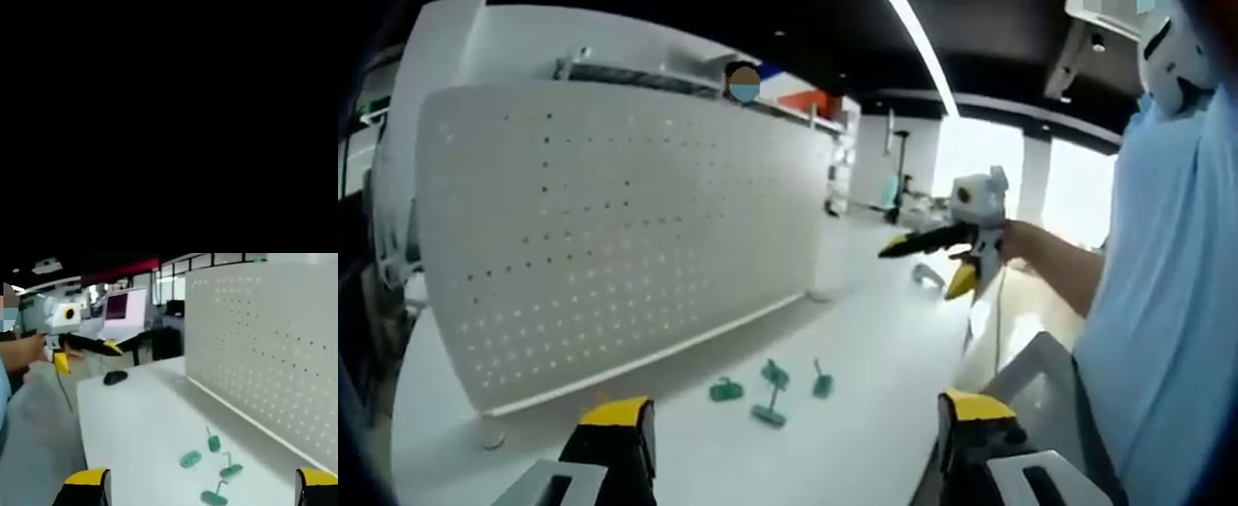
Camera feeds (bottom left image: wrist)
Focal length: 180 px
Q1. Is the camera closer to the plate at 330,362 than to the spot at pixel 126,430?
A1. yes

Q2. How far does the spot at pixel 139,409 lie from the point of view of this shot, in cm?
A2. 50.8

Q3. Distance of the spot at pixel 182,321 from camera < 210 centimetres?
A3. no

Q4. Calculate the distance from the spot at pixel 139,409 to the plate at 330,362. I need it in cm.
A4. 46.4

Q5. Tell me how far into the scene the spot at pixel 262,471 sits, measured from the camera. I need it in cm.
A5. 28.0

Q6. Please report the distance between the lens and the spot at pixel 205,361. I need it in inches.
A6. 21.2

